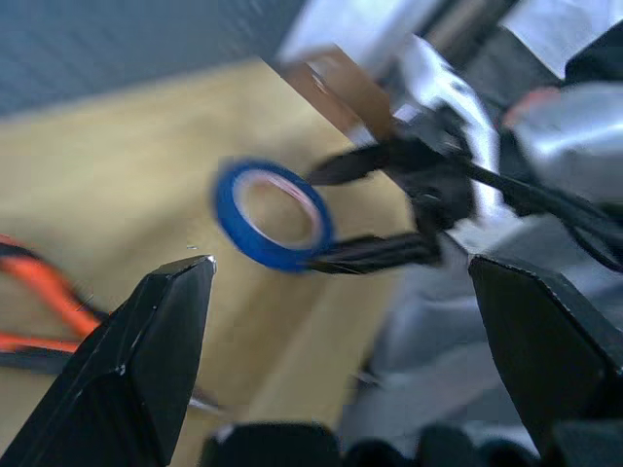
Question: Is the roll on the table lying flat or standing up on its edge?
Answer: The roll is lying flat on the table.

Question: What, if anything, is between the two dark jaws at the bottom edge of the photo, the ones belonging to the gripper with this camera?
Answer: Nothing is held between those jaws; they are wide open.

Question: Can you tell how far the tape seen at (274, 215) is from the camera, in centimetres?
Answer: 32.9 cm.

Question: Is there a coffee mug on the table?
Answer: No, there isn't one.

